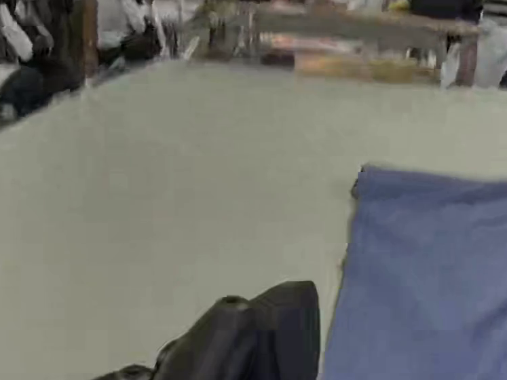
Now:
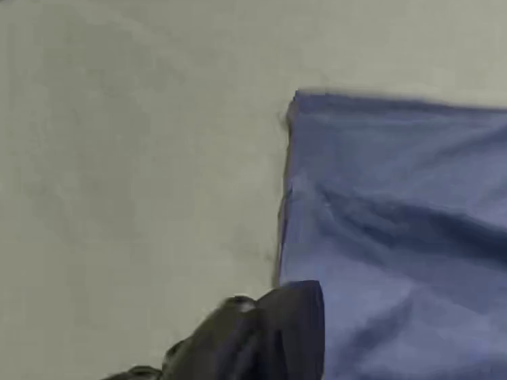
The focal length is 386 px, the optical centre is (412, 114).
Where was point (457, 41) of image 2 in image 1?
[490, 169]
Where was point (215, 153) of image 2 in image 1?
[270, 282]
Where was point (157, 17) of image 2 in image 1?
[214, 138]
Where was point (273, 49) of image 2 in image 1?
[321, 180]
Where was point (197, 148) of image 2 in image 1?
[254, 276]
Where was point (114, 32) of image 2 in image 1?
[174, 151]
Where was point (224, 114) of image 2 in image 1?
[278, 245]
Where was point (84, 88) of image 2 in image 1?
[149, 206]
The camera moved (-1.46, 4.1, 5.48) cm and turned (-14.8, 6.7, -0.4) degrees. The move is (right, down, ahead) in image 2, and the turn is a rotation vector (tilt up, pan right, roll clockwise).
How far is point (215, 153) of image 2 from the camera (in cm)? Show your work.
Match in image 1: (270, 282)
Lens distortion: too large to triangulate
Depth by eye ~ 30.3 cm
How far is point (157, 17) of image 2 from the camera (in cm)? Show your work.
Match in image 1: (214, 138)
Lens distortion: too large to triangulate
Depth by eye ~ 54.6 cm
